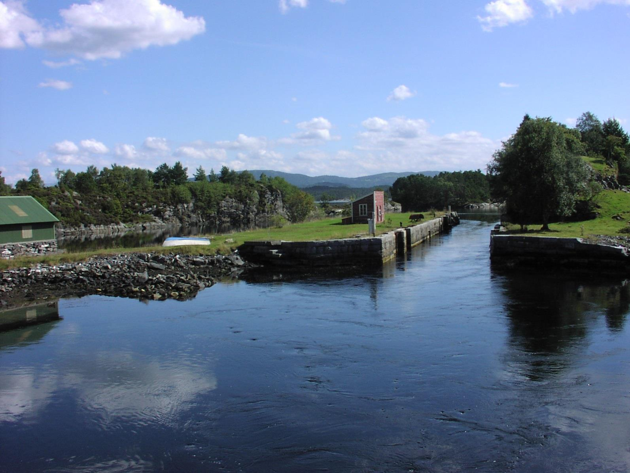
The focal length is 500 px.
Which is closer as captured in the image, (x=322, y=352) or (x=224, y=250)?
(x=322, y=352)

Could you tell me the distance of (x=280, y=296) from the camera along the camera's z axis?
71.9 feet

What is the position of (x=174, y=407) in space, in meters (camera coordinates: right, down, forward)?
(-2.95, 3.57, 10.53)

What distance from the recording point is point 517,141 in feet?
112

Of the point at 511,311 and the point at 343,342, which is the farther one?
the point at 511,311

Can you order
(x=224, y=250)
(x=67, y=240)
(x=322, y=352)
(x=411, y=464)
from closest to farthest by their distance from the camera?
(x=411, y=464)
(x=322, y=352)
(x=224, y=250)
(x=67, y=240)

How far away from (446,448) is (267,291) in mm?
15153

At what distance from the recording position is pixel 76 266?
85.4ft

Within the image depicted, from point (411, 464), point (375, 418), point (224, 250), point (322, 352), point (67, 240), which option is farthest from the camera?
point (67, 240)

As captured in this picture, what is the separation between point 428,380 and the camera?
37.6 feet

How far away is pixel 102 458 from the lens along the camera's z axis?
8656mm

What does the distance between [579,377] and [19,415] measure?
480 inches

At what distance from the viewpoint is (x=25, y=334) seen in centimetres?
1638

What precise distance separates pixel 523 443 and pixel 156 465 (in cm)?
622

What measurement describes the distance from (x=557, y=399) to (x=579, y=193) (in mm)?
29923

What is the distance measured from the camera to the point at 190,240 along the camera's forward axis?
34.1m

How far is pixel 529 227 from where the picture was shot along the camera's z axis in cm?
3566

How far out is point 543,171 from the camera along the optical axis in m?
32.3

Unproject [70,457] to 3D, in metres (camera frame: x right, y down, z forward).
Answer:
(-4.23, 3.83, 8.71)

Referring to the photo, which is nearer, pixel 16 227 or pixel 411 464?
pixel 411 464

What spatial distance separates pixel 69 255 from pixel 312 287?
14.3m

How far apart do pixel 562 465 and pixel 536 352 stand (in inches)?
225

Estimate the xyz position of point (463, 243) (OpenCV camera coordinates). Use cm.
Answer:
(1277, 58, 4322)
